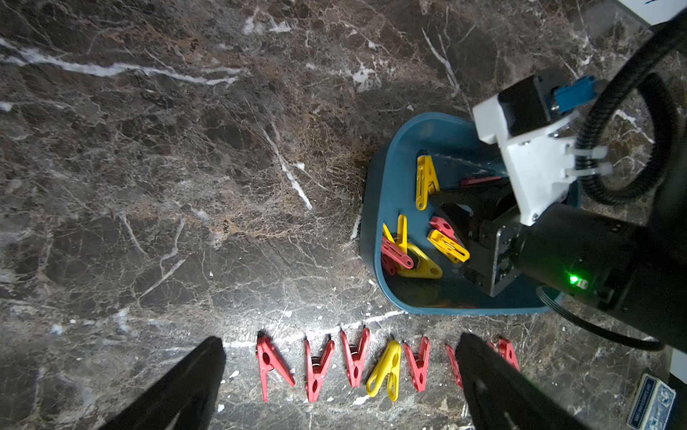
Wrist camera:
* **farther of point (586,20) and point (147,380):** Point (586,20)
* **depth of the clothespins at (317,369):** 9.6in
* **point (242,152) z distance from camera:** 8.9in
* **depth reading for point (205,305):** 8.7in
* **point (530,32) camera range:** 12.8in
